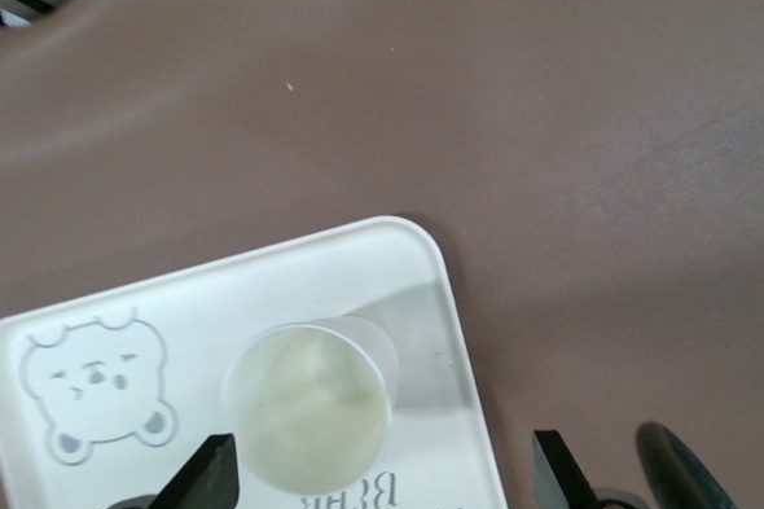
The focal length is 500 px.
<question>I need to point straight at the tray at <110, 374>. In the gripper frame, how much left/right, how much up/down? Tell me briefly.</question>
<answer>Shift 18.5 centimetres to the left and 3.4 centimetres down.</answer>
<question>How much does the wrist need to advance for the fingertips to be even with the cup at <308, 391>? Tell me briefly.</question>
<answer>The cup at <308, 391> is 13.0 centimetres ahead.</answer>
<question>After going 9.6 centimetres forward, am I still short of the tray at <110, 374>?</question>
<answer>Yes.</answer>
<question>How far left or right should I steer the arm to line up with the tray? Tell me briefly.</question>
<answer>Should be 18.5 centimetres to the left.</answer>
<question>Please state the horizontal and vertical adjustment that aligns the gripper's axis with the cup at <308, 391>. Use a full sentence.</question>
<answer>Move the gripper 5.2 centimetres to the left and 3.5 centimetres down.</answer>
